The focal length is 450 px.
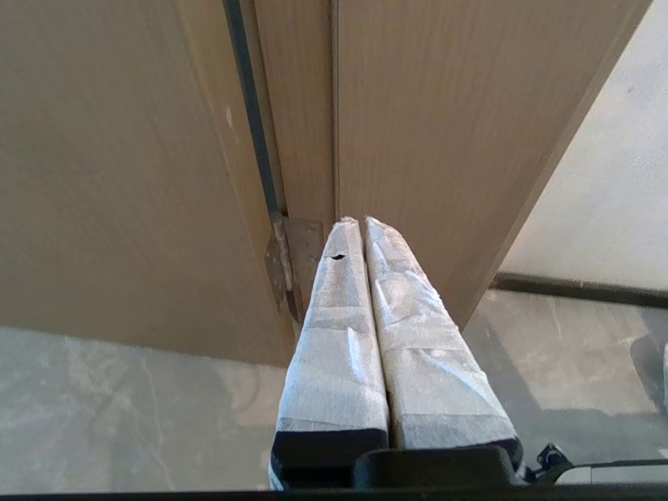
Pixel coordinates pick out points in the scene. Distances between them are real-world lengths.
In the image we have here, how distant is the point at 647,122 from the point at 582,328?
40.7 cm

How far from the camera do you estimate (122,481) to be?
2.168ft

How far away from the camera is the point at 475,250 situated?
1.632 feet

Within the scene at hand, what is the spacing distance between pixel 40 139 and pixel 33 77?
68mm

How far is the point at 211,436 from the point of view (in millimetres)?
696

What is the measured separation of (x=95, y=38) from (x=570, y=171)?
558 mm

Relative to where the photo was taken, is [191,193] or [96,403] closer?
[191,193]

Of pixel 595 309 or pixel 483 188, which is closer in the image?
pixel 483 188

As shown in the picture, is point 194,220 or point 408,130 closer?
point 408,130

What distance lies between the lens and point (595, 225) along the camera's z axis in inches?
26.94

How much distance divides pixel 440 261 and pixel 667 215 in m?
0.369

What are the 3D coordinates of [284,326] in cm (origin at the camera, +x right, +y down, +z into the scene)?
(-7.2, 11.1, 65.8)

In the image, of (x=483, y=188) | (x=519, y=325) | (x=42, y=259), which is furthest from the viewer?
(x=519, y=325)

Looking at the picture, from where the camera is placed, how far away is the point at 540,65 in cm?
30.4

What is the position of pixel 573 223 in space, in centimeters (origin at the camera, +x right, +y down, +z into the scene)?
(35.8, -4.0, 68.8)

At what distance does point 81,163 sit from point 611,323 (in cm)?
84.9

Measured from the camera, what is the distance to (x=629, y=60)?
1.522 feet

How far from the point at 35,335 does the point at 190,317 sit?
0.364m

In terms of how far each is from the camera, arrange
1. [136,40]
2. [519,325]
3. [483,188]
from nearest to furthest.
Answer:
1. [136,40]
2. [483,188]
3. [519,325]

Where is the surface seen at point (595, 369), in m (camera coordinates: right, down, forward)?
(0.437, 0.200, 0.762)

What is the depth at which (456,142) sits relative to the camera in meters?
0.371

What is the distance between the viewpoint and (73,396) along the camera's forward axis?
0.727m

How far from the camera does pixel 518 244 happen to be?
0.749 m
